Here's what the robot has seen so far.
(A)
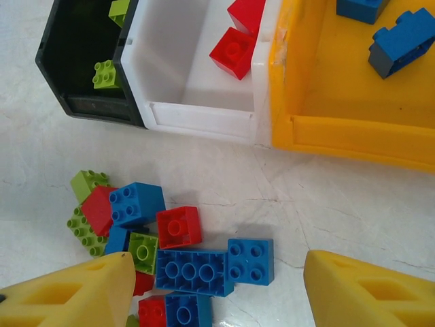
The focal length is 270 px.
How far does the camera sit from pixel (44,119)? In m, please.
0.374
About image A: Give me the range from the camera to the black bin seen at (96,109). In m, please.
0.278
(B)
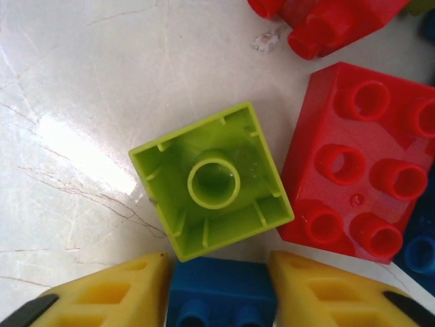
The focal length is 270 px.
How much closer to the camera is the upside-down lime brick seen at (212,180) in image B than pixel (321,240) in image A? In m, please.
0.118
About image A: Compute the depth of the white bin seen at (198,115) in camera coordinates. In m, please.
0.216
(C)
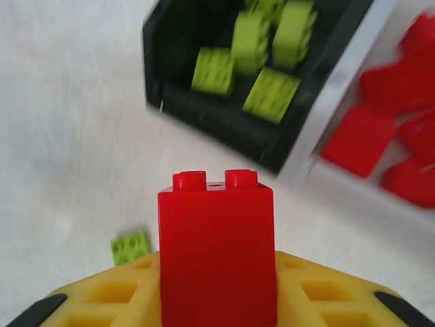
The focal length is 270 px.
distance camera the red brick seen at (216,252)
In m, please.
0.071
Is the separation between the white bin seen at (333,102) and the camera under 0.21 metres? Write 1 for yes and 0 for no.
1
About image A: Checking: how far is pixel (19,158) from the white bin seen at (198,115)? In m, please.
0.318
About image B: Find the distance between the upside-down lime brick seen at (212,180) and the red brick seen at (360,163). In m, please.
0.040
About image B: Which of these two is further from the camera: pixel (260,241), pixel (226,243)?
pixel (260,241)
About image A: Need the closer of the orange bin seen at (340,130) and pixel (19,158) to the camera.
orange bin seen at (340,130)
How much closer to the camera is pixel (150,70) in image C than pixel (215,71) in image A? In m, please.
0.073
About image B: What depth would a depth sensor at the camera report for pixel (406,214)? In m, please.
0.070
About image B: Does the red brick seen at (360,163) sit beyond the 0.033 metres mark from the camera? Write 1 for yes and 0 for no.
1
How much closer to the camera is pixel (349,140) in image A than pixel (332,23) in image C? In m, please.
0.052
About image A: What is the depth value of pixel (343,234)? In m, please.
0.193
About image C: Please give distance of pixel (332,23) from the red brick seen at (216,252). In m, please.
0.229
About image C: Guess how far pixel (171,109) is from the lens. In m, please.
0.207
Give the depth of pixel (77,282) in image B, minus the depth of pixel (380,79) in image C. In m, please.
-0.114
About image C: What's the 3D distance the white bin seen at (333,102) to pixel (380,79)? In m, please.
0.076
